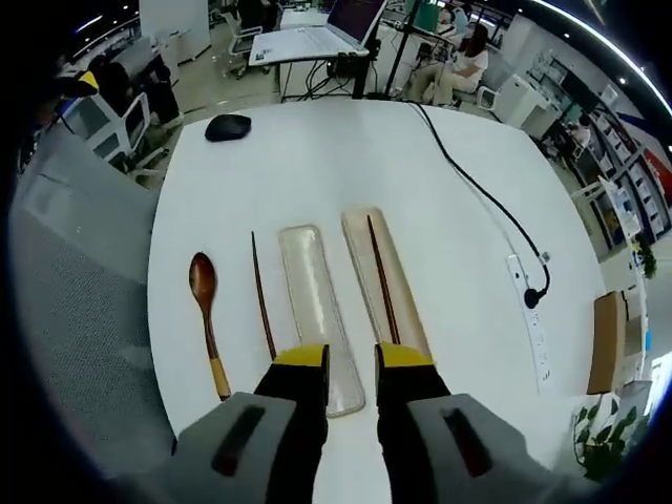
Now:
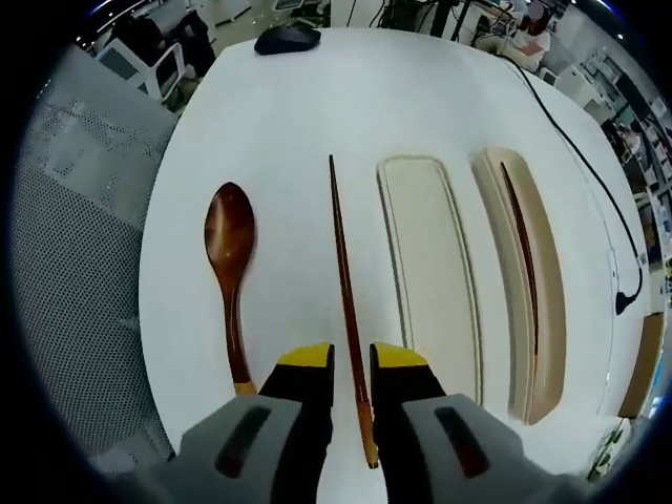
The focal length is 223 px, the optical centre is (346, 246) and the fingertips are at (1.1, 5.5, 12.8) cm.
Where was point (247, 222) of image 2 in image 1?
[211, 273]
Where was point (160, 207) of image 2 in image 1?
[155, 266]
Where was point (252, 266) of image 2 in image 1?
[216, 298]
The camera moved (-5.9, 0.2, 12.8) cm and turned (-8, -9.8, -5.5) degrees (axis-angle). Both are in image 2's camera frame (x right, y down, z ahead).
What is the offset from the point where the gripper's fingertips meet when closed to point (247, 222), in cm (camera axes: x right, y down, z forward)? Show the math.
In image 1: (211, 273)
Lens distortion: too large to triangulate
Depth ≈ 13.4 cm
Right of the camera ≈ -6.5 cm
Down from the camera ≈ -1.6 cm
Offset = (right, down, depth) - fingertips = (-6.5, -1.6, 13.4) - (1.1, 5.5, 12.8) = (-7.6, -7.1, 0.6) cm
Between the fingers? no
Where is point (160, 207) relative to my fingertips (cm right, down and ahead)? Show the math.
In image 1: (155, 266)
Lens distortion: too large to triangulate
Depth ≈ 14.8 cm
Right of the camera ≈ -17.1 cm
Down from the camera ≈ -3.5 cm
Offset = (right, down, depth) - fingertips = (-17.1, -3.5, 14.8) - (1.1, 5.5, 12.8) = (-18.2, -9.0, 2.0) cm
Between the fingers? no
